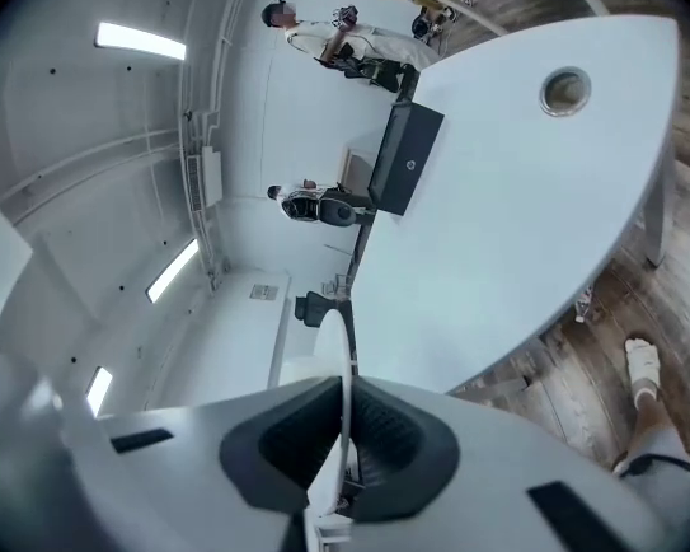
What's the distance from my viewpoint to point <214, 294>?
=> 3.477 m
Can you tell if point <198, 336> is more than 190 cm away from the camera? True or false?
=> true
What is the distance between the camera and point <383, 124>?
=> 2.614 m
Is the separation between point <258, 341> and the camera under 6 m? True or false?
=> true
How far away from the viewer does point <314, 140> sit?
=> 2.738 m
